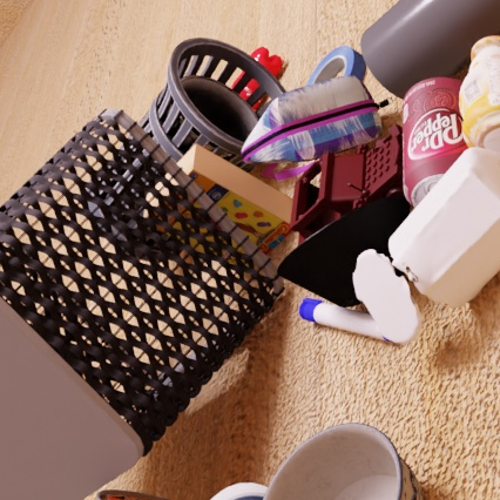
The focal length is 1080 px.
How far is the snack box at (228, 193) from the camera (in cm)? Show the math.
Endpoints: (166, 148), (272, 251)
Actual size ≈ 15.0 cm
Size in the image = √((272 − 166)² + (251 − 148)²) = 148 px
Distance = focal length × actual size / size in the image = 1080 × 15.0 / 148 = 109.5 cm
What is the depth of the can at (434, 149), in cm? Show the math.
Endpoints: (415, 83), (417, 204)
Actual size ≈ 9.7 cm
Size in the image = √((417 − 415)² + (204 − 83)²) = 121 px
Distance = focal length × actual size / size in the image = 1080 × 9.7 / 121 = 86.6 cm
